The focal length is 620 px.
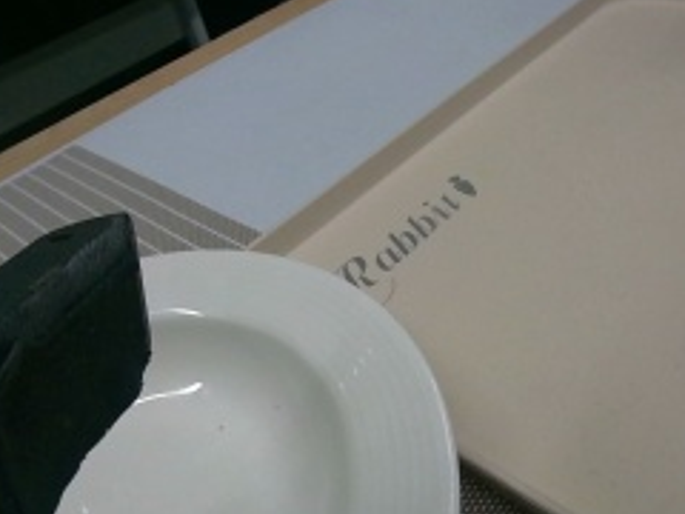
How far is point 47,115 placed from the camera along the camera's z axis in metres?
1.723

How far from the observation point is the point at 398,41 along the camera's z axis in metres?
0.462

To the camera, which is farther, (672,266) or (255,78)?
(255,78)

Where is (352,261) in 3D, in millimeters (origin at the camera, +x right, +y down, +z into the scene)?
(5, 2, 271)

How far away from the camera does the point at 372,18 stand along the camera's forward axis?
512mm

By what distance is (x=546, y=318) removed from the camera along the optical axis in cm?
22.2

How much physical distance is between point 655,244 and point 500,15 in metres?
0.283

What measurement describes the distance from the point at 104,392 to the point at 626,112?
30.8cm

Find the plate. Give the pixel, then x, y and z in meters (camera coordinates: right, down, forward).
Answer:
(246,469), at (-0.030, 0.067, 0.196)

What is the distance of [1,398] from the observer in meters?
0.065

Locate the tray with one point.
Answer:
[632,255]

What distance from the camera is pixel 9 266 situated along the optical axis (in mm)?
80

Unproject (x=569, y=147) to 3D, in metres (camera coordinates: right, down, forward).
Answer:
(0.114, -0.055, 0.304)

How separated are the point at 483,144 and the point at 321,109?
0.121 meters

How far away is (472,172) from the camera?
0.304m

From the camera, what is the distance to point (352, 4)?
21.56 inches

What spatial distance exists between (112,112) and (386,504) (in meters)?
0.418

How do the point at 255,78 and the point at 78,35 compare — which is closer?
the point at 255,78

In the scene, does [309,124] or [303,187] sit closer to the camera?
[303,187]
